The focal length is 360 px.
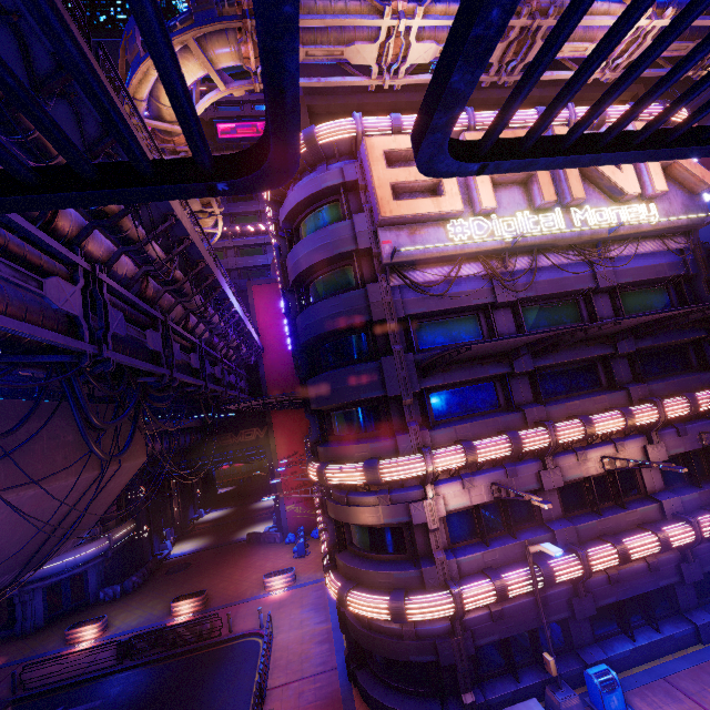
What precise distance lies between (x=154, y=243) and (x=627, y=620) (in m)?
22.5

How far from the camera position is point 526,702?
39.3ft

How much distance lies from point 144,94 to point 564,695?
25472 millimetres

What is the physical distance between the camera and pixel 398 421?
45.7 ft

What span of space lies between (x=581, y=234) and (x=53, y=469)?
70.7ft

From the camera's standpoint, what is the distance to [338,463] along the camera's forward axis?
1432 centimetres

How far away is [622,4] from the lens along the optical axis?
13273 millimetres

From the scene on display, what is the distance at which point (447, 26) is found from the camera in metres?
13.1

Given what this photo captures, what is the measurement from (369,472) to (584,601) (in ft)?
31.5

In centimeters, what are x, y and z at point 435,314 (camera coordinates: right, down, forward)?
(338, -170, 1491)

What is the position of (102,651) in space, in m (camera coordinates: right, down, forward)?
(-13.87, 16.31, 19.52)

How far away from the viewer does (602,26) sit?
1427 cm

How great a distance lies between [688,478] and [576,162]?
20701mm

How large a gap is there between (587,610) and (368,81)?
71.6 feet

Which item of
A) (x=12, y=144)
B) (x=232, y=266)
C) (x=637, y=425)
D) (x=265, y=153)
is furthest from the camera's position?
(x=232, y=266)

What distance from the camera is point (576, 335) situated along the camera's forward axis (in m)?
13.7

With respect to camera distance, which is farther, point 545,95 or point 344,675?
point 545,95

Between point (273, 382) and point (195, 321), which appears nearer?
point (195, 321)

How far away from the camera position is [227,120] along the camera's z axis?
1651 inches

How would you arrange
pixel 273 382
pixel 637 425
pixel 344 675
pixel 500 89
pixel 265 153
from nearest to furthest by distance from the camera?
pixel 265 153 < pixel 637 425 < pixel 344 675 < pixel 500 89 < pixel 273 382

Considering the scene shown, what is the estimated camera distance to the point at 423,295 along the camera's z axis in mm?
14602

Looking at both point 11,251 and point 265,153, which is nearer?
point 265,153

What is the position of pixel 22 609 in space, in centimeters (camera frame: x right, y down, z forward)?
(-2381, 1824, 2544)
